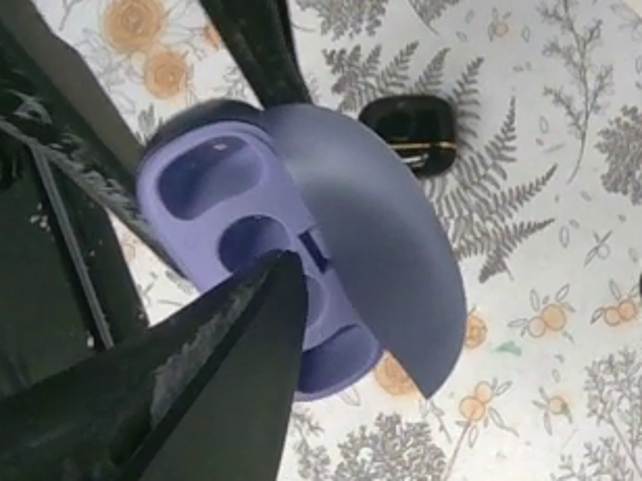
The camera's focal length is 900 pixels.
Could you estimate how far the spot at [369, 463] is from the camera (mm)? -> 467mm
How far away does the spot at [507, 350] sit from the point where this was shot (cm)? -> 45.2cm
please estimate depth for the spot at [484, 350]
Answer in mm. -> 455mm
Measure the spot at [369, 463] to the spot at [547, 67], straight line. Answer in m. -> 0.224m
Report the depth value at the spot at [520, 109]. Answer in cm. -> 46.4cm
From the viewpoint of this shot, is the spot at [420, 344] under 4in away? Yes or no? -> no
